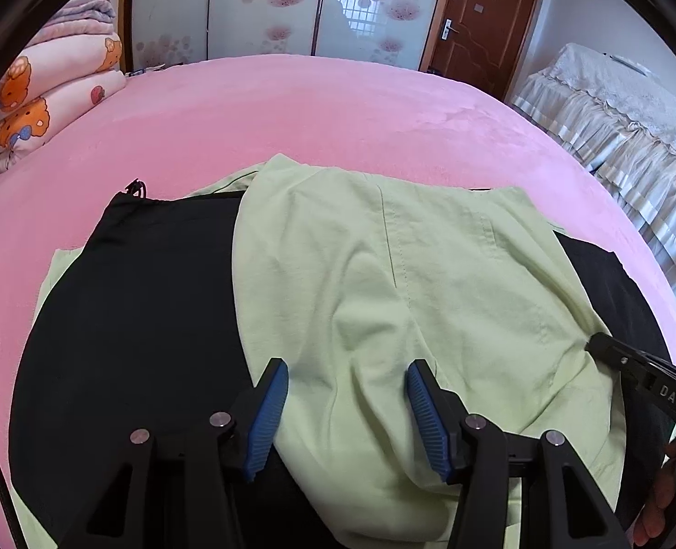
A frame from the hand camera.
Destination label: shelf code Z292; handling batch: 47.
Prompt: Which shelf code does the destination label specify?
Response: Shelf code Z292.

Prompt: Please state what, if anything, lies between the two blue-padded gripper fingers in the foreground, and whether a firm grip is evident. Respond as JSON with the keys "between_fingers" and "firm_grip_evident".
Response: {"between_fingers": "light green fabric", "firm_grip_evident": false}

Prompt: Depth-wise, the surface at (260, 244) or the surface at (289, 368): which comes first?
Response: The surface at (289, 368)

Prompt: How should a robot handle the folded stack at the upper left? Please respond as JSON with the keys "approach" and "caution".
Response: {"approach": "Support the stack from beneath and lift it slowly while keeping it level", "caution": "Avoid pulling on a single layer, as the stack could unfold or topple"}

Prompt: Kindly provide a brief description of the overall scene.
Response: The photograph shows a bedroom in which light green and black fabric items are spread across a pink bed. Two dark gripper fingers with blue pads extend over the fabric, and part of another gripping device, with a hand nearby, is visible at the right. A brown door, patterned panels and furniture draped with a ruffled white cover appear in the background.

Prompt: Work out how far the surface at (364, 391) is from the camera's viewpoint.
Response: ~10 cm

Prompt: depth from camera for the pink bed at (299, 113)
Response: ~36 cm

